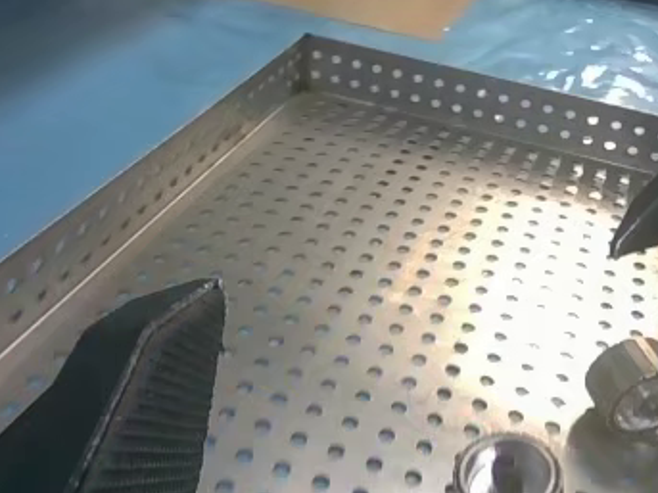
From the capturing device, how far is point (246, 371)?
307 millimetres

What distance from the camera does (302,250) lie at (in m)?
0.377

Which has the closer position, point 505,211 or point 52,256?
point 52,256

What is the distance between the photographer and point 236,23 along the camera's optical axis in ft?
2.052

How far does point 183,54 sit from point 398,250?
272 mm

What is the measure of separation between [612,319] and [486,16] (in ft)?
1.401

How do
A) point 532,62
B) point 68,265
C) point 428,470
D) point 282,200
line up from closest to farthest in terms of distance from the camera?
point 428,470 → point 68,265 → point 282,200 → point 532,62

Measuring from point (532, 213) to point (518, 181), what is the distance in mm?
37

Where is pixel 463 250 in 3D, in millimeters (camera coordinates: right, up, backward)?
(70, -2, -389)

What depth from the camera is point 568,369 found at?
31.7 cm

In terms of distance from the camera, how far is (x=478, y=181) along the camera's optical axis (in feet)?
1.468

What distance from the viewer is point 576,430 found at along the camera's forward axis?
28.8cm

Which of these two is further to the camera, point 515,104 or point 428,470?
point 515,104

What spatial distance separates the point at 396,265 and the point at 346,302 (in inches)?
1.61

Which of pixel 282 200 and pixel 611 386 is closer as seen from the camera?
pixel 611 386

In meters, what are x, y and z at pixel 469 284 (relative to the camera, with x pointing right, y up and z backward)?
(0.068, -0.019, -0.363)

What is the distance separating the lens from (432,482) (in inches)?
10.46

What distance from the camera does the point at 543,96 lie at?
1.558 feet

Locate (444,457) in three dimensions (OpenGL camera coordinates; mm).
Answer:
(43, -78, -276)

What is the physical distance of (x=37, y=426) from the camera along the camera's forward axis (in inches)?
2.76

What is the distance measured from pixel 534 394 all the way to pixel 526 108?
0.236m

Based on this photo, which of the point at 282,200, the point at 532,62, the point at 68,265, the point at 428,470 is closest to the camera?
the point at 428,470

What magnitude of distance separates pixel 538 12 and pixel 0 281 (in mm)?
582
